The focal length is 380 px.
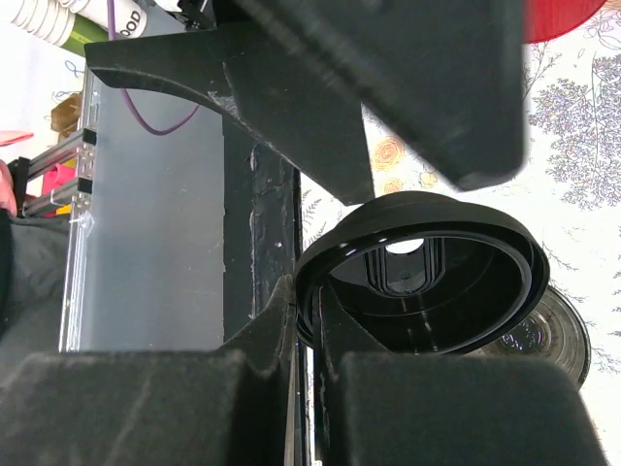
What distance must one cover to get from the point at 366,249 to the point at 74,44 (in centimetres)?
86.6

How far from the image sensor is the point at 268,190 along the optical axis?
50.1 centimetres

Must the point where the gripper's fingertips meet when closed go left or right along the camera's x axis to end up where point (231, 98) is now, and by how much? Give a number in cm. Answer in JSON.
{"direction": "left", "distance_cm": 2.9}

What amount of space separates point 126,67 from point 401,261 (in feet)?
0.419

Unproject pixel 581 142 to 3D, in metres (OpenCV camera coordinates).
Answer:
(0.227, -0.080, 0.316)

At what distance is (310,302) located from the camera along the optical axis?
13.5 cm

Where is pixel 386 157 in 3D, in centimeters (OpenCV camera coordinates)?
(8.2, -8.6, 41.3)

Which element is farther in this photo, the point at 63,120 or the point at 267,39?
the point at 63,120

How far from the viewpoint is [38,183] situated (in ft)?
2.929

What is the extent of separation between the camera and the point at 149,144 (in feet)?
2.223

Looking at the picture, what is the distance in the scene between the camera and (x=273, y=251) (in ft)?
1.581

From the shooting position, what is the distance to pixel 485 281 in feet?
0.515

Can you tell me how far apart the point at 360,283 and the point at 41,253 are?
94.6 centimetres

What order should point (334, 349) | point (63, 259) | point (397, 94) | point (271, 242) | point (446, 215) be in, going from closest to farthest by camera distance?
point (397, 94) → point (334, 349) → point (446, 215) → point (271, 242) → point (63, 259)

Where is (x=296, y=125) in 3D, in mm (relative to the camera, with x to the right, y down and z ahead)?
(-6, -43, 148)

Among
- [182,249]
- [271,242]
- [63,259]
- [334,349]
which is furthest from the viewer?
[63,259]

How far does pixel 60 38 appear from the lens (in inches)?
28.10

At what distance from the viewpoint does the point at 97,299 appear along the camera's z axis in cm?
69.2

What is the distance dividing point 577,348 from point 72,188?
0.864m

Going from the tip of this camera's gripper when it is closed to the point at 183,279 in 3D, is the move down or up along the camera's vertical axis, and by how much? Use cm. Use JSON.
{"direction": "down", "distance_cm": 4.3}

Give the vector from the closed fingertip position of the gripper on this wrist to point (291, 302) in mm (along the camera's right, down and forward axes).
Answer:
(-4, 1, -33)

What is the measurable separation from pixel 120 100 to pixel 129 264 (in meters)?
0.347

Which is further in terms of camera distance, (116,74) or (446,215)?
(116,74)

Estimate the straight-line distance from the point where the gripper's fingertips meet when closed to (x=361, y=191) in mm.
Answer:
43

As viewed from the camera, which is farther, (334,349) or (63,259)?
(63,259)

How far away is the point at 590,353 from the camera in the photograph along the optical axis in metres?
0.289

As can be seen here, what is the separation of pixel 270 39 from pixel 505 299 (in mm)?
136
